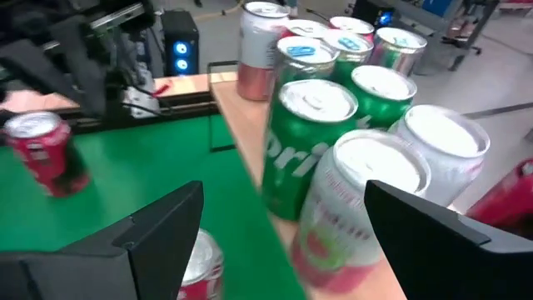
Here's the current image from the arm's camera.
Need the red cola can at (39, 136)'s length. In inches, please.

5

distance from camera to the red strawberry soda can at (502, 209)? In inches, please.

8

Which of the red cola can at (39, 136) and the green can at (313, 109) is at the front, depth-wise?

green can

